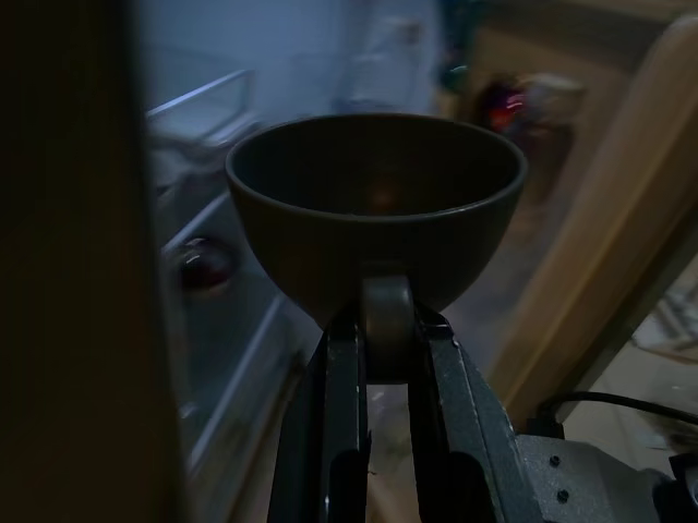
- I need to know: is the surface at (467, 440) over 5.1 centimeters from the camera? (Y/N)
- Y
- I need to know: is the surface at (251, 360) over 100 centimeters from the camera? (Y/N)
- N
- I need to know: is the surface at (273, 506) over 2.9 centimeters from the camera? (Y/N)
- Y
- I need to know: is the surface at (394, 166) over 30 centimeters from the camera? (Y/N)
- N
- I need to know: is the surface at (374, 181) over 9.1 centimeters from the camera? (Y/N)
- Y
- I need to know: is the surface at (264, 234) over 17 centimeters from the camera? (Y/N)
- N
